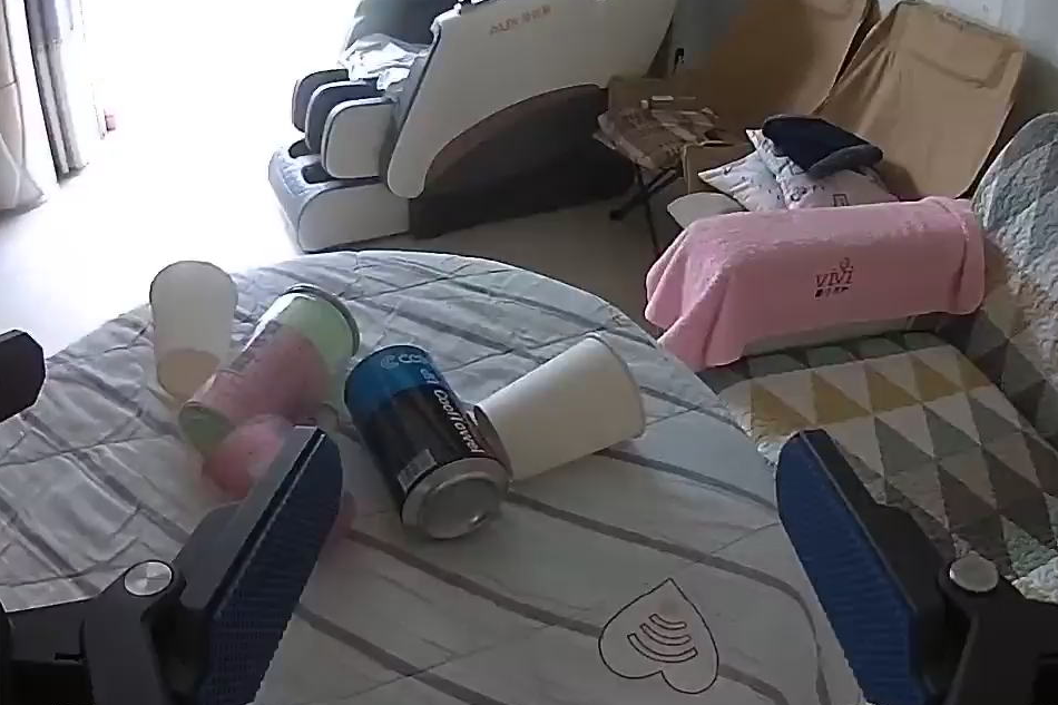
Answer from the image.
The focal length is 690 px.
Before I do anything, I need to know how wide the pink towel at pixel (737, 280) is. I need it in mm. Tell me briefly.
Roughly 190 millimetres.
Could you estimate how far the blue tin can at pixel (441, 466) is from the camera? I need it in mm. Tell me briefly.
It's about 340 millimetres away.
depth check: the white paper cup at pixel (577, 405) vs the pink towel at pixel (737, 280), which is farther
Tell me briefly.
The pink towel is further.
